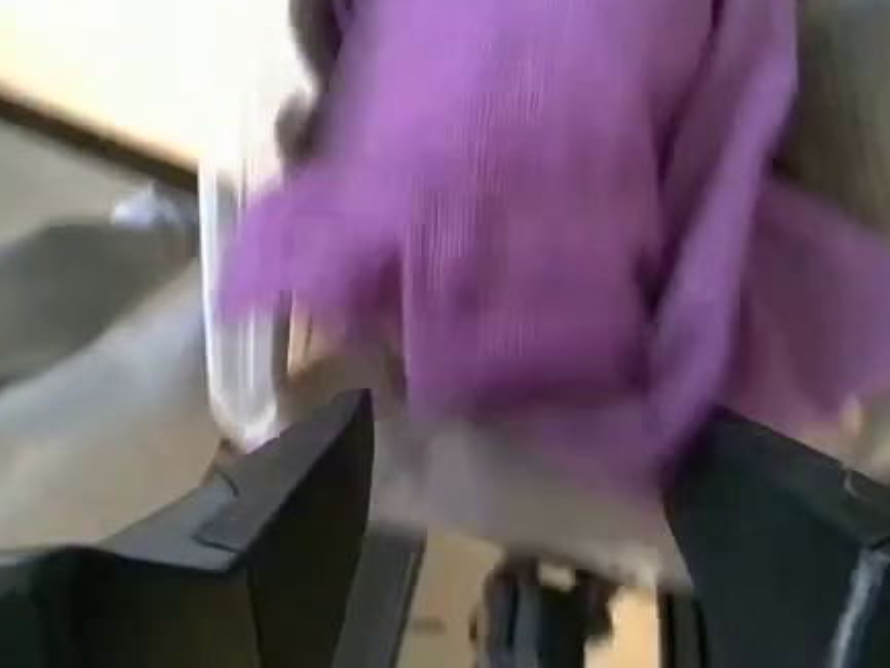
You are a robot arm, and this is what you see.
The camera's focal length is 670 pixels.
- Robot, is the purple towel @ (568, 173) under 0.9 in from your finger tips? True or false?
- false
